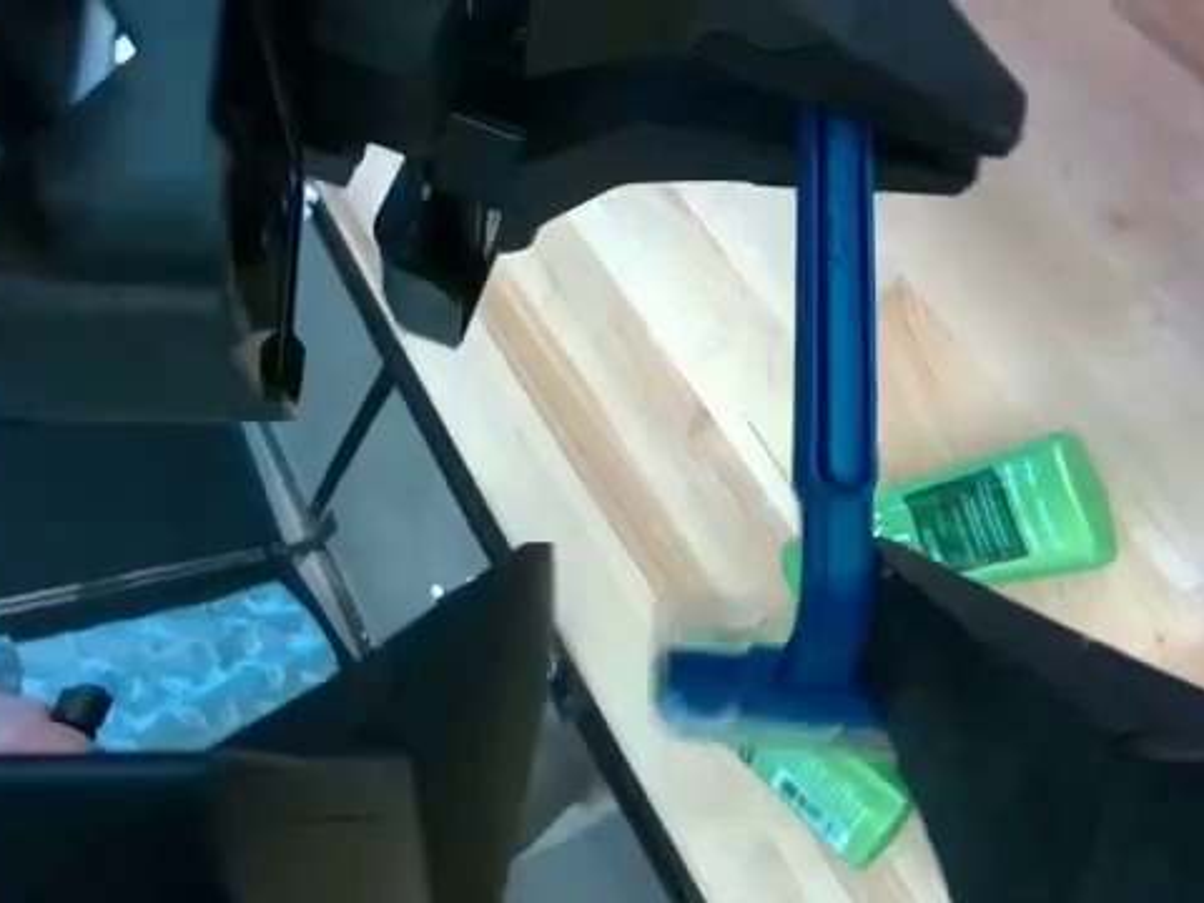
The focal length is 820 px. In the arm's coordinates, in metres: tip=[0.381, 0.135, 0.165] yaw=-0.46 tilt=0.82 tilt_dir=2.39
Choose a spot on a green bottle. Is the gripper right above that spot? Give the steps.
Green bottle: at (1007, 515)
Spot straight below the gripper: (1114, 455)
Error right in the picture: about -0.017 m
Error up in the picture: about -0.016 m
Picture right, in the arm's axes = (cos(yaw), sin(yaw)) = (cos(-0.46), sin(-0.46)) = (0.896, -0.444)
Picture up, in the arm's axes = (-sin(yaw), cos(yaw)) = (0.444, 0.896)
Move = error right * picture right + error up * picture up = -0.017 * (0.896, -0.444) + (-0.016) * (0.444, 0.896) = (-0.022, -0.007) m
Goal = tip + move = (0.381, 0.135) + (-0.022, -0.007) = (0.359, 0.128) m
Distance to move = sqrt((-0.022)^2 + (-0.007)^2) = 0.023 m
Lined up (within 0.02 m)? 0.023 >= 0.02, so no
